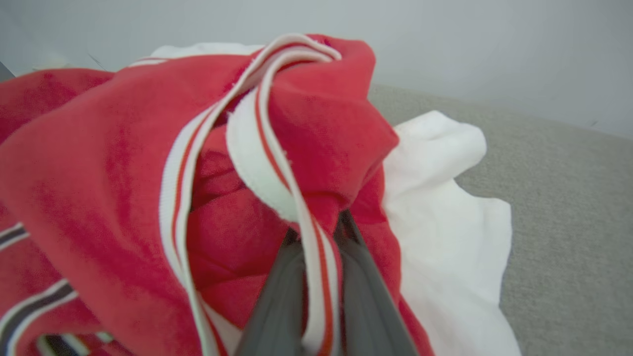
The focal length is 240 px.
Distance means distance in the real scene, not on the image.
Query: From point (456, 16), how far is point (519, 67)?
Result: around 11.6 centimetres
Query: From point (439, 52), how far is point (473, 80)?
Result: around 6.9 centimetres
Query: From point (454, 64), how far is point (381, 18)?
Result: around 12.3 centimetres
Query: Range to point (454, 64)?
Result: around 34.0 centimetres
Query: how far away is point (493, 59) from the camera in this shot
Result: around 32.0 centimetres
